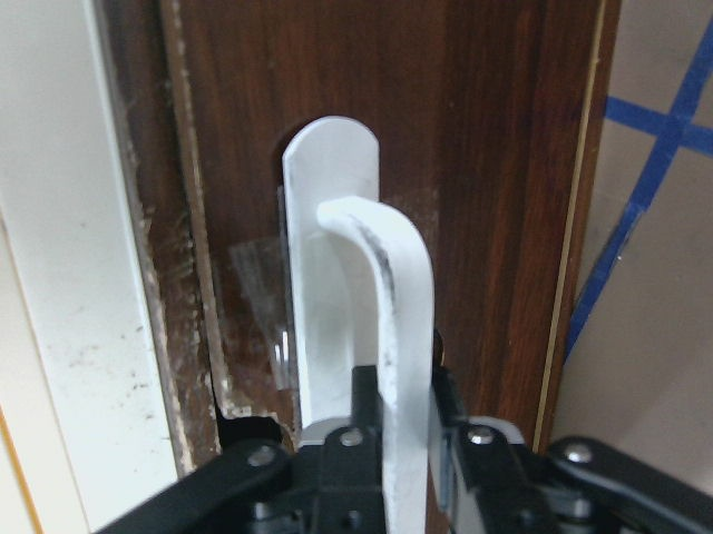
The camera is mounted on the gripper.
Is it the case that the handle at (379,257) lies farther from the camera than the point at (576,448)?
Yes.

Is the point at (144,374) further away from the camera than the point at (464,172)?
No.

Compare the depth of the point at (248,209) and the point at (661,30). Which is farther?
The point at (661,30).

